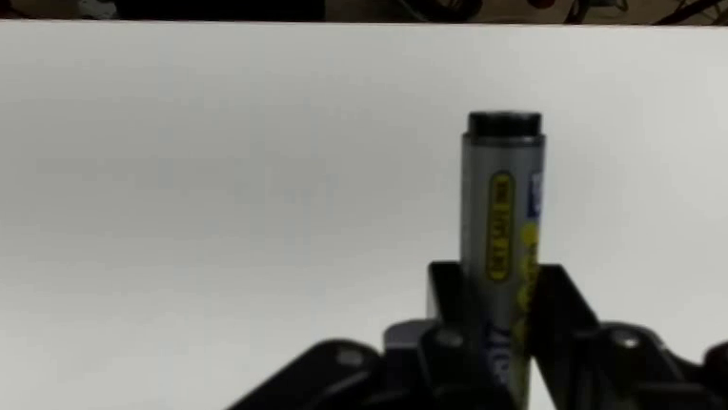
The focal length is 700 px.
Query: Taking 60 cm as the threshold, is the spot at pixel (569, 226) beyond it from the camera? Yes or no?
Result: No
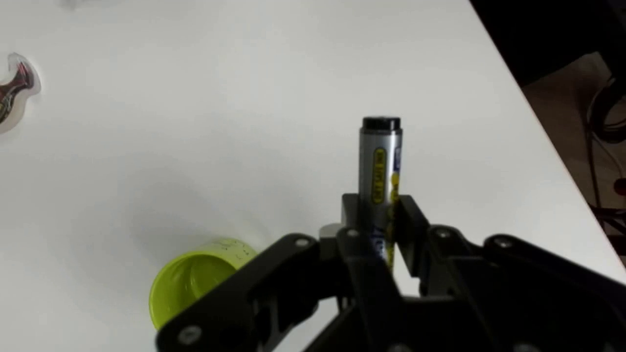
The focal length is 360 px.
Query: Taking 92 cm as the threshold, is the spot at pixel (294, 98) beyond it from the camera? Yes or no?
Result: No
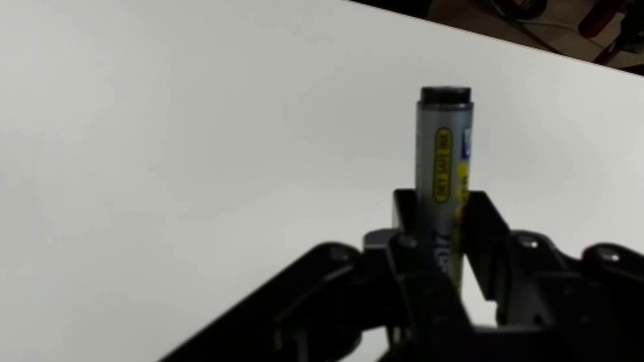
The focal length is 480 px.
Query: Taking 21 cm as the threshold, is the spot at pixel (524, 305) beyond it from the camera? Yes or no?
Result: No
